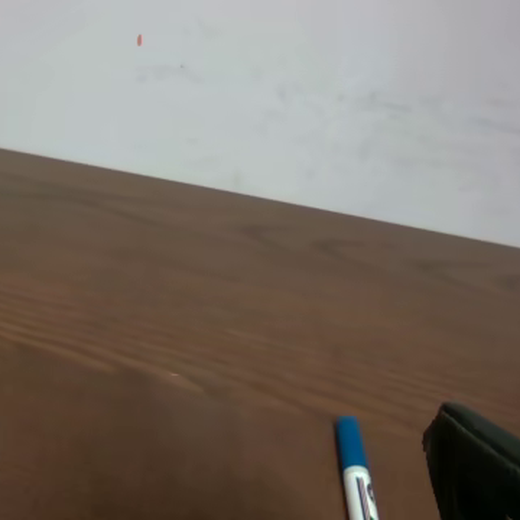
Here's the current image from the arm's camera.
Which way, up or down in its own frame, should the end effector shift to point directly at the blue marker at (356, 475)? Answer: Down.
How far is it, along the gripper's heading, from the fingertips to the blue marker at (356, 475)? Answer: 11.3 centimeters.
